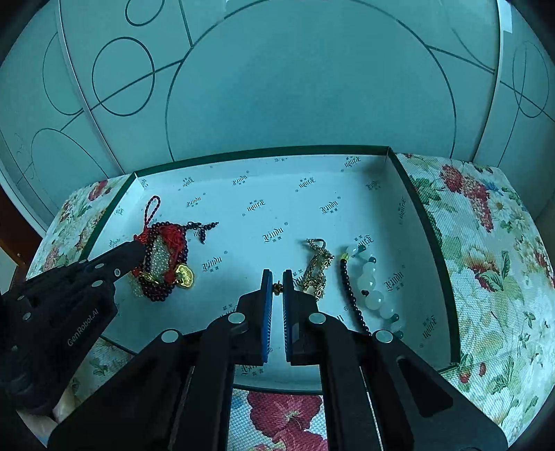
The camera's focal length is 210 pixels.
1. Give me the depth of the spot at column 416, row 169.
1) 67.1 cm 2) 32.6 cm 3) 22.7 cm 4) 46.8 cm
3)
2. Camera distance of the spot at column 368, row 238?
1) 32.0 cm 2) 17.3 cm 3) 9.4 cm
2)
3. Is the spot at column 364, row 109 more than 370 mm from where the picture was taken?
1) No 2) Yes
1)
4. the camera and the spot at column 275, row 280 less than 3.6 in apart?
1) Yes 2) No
2)
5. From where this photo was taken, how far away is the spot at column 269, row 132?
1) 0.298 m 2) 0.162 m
1)
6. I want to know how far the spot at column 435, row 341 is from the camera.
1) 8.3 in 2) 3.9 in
2)
